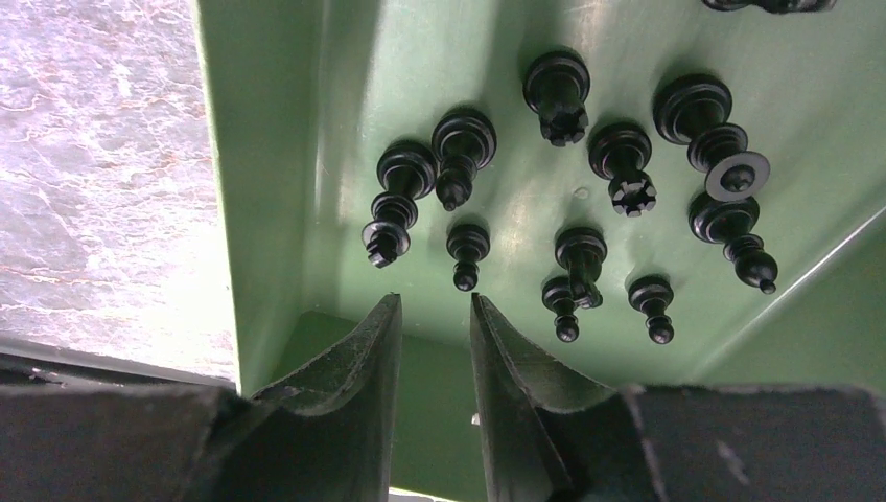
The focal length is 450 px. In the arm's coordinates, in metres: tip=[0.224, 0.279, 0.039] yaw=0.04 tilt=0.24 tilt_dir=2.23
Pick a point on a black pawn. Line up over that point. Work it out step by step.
Black pawn: at (469, 235)
Where the gripper would land: (445, 251)
Gap right in the picture: about 0.009 m
Gap up in the picture: about 0.012 m
Picture right, in the arm's axes = (cos(yaw), sin(yaw)) = (cos(0.04), sin(0.04)) = (0.999, 0.040)
Picture up, in the arm's axes = (-sin(yaw), cos(yaw)) = (-0.040, 0.999)
Move = gap right * picture right + gap up * picture up = 0.009 * (0.999, 0.040) + 0.012 * (-0.040, 0.999) = (0.009, 0.012) m
Target = tip + move = (0.224, 0.279) + (0.009, 0.012) = (0.233, 0.291) m
Length of the move = sqrt(0.009^2 + 0.012^2) = 0.015 m
Lined up already (within 0.02 m)? 0.015 < 0.02, so yes
